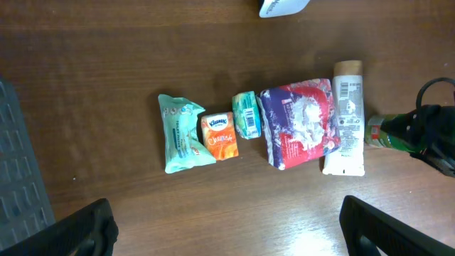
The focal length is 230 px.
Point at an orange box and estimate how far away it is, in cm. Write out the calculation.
Position in the image: (217, 124)
Opposite edges: (216, 114), (222, 159)
Apparent size = √((222 − 216)² + (159 − 114)²) = 45 px
Real size ≈ 7.7 cm
Distance = focal length × real size ÷ apparent size = 230 × 7.7 ÷ 45 = 39.4 cm
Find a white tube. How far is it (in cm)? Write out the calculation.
Position in the image: (343, 163)
Opposite edges: (343, 62), (343, 174)
Apparent size = 174 − 62 = 112 px
Real size ≈ 21.0 cm
Distance = focal length × real size ÷ apparent size = 230 × 21.0 ÷ 112 = 43.1 cm
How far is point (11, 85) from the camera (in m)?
0.343
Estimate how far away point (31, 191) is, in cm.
31.6
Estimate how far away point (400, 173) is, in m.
0.491
